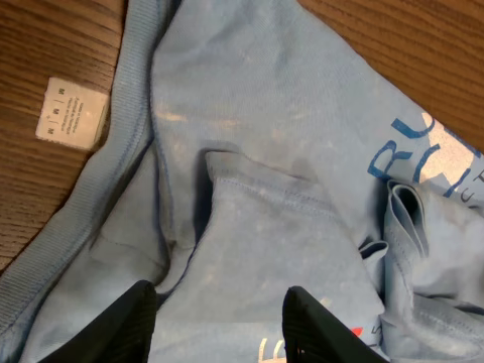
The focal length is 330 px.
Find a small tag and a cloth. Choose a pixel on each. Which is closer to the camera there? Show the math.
Small tag: at (76, 105), depth: about 14.0 cm
Cloth: at (307, 186), depth: about 18.1 cm
Compare the depths: 14.0 < 18.1
Closer: small tag
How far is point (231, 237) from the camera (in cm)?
15.7
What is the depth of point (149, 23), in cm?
13.9
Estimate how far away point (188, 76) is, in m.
0.147
